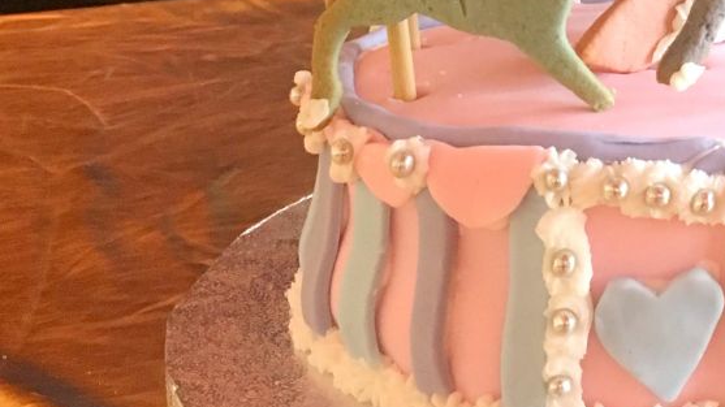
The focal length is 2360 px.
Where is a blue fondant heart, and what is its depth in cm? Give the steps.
Position in the image: (659, 328)
Endpoints: (609, 353), (723, 293)
Apparent span = √((723 - 609)² + (353 - 293)²) = 129 px
Actual span ≈ 4.0 cm
Depth = focal length × actual span / apparent span = 2360 × 4.0 / 129 = 73.2 cm
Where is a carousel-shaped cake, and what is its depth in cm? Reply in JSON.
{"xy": [668, 90], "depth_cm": 78.1}
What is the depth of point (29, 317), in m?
0.88
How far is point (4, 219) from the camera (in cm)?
97.1
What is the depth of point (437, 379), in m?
0.76
